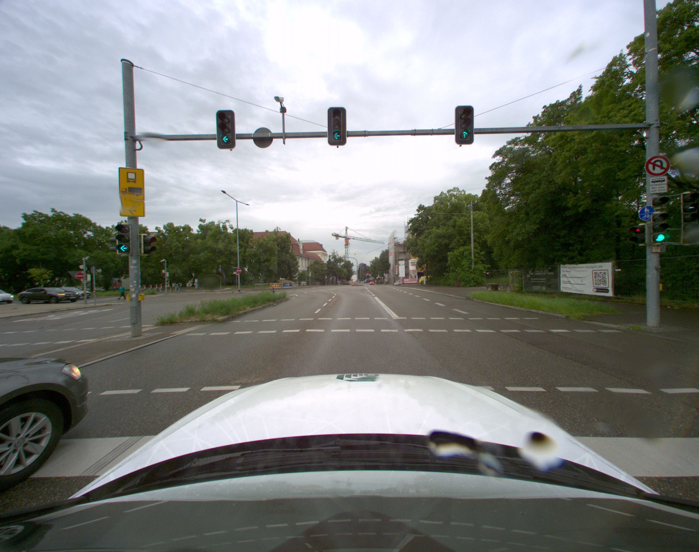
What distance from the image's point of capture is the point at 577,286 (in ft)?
50.9

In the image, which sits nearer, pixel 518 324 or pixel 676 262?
pixel 518 324

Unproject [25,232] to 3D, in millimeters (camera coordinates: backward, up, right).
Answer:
(-39212, 6167, -49280)

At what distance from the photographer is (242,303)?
13.1 metres

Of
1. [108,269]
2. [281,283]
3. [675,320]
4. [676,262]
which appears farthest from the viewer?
[108,269]

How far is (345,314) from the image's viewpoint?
1077 centimetres

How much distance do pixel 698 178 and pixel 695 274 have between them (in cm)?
425

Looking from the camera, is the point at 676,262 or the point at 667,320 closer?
the point at 667,320

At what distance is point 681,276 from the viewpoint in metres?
10.6

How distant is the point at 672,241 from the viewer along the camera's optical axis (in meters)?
7.46

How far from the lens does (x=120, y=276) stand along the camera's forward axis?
5497 cm

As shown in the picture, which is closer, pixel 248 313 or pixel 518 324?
pixel 518 324

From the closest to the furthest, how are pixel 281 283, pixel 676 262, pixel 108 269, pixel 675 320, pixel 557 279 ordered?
pixel 675 320 → pixel 676 262 → pixel 557 279 → pixel 281 283 → pixel 108 269

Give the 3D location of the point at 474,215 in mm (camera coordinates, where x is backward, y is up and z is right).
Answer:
(-37836, 8456, 17345)

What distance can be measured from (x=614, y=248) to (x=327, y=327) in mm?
18748

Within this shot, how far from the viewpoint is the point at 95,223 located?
4729 cm

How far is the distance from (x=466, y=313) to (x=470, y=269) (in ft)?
82.3

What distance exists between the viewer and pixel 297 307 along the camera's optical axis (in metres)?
14.1

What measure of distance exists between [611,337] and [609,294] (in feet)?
32.0

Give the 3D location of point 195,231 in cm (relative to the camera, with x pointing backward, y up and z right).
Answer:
(-5687, 925, -3456)

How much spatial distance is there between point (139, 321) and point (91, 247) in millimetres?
48974

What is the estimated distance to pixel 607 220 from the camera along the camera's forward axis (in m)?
18.3

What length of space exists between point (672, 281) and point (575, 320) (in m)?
6.24
